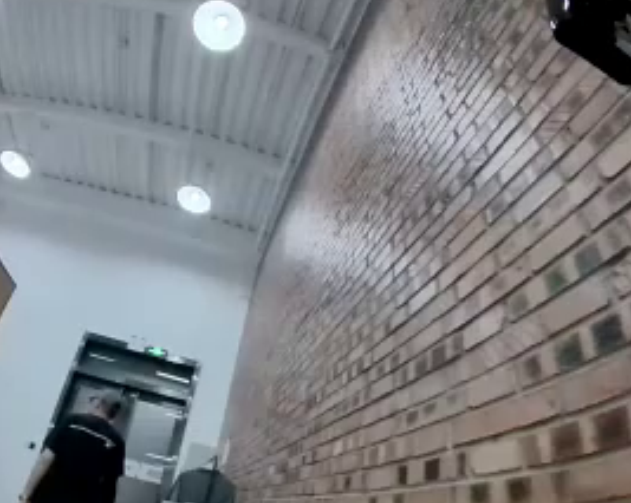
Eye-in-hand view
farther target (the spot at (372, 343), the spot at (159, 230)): the spot at (159, 230)
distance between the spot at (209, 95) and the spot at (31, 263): 3.59m
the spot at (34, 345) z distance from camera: 3.93m
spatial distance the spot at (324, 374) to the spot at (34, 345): 4.74m
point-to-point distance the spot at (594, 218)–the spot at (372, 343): 0.71m
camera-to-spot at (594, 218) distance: 0.48m
